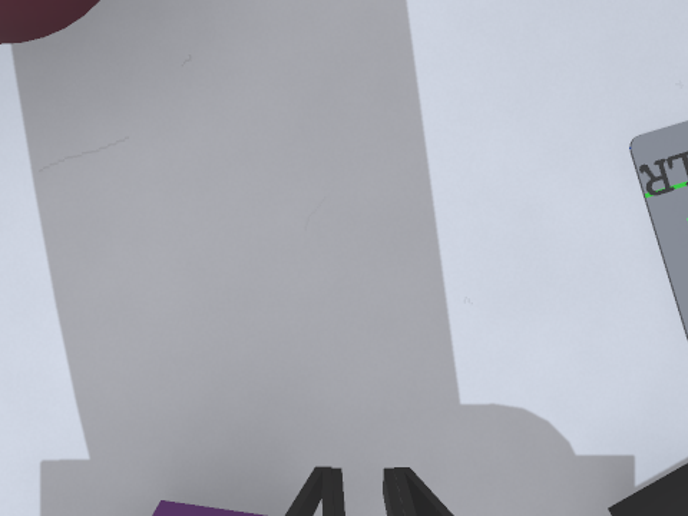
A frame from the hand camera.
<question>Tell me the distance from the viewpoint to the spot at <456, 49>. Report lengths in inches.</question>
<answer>5.7 inches</answer>
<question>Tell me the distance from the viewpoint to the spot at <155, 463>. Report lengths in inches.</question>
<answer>5.4 inches</answer>
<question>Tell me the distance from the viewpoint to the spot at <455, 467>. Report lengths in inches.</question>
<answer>5.7 inches</answer>
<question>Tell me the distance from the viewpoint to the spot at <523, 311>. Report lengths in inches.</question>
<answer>5.7 inches</answer>
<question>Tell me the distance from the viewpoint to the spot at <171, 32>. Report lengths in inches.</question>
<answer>5.5 inches</answer>
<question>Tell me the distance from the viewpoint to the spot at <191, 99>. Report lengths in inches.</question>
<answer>5.5 inches</answer>
